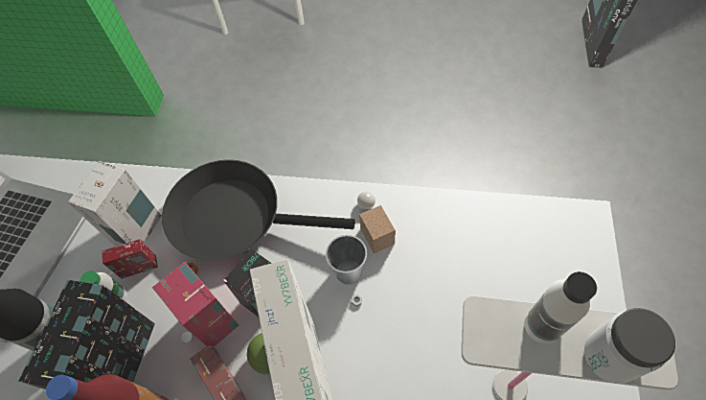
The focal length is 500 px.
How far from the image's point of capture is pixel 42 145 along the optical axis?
2.223 meters

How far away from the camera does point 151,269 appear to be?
3.412 ft

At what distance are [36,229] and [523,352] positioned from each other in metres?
1.008

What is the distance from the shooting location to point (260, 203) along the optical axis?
110.3 cm

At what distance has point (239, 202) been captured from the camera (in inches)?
43.58

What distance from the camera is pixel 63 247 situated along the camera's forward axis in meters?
1.064

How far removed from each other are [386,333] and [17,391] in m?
0.680

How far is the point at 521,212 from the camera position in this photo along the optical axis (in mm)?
1066

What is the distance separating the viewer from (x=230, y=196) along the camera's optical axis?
1.117 meters

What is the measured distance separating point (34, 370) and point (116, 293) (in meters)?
0.245

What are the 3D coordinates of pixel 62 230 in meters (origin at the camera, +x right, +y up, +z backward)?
(-0.614, -0.065, -1.084)

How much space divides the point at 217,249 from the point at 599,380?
74.4 centimetres

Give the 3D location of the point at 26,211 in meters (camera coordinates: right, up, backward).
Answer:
(-0.708, -0.025, -1.113)

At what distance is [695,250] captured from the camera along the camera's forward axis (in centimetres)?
182.9

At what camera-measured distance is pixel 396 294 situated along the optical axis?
98.8 centimetres

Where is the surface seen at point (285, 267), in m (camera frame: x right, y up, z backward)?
(-0.092, -0.092, -0.693)

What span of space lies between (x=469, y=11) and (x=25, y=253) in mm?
2209

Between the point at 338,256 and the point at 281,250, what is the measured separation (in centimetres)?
12.9
